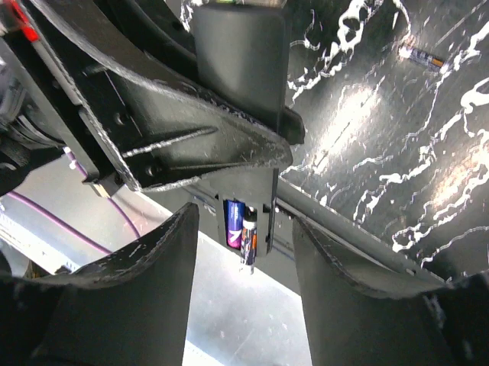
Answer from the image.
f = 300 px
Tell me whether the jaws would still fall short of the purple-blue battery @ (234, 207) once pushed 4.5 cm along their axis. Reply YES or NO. NO
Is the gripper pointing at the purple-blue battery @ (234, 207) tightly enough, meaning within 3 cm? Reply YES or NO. YES
